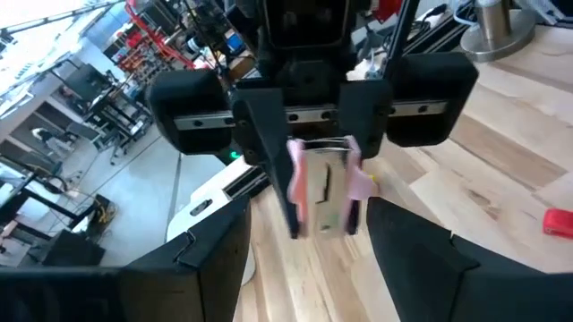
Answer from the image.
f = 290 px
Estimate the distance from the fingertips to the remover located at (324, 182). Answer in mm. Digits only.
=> 12
